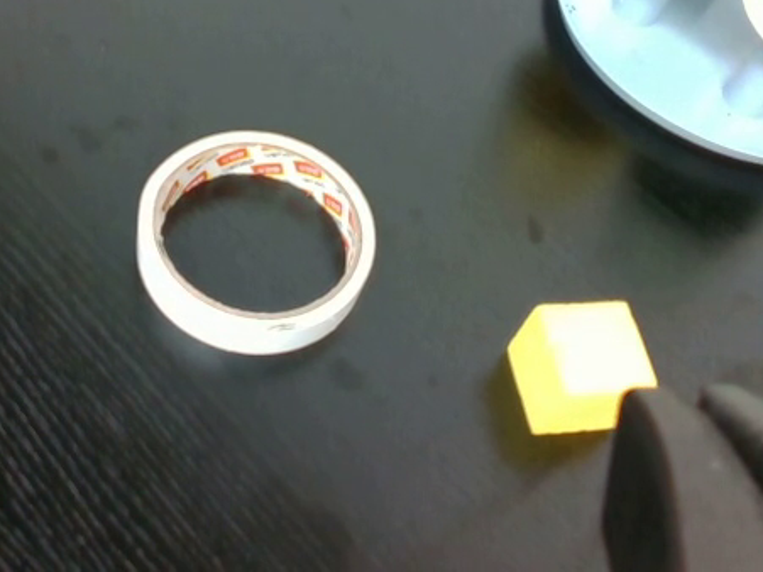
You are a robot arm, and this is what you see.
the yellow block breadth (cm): 4.7
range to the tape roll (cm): 38.7
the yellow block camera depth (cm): 34.3
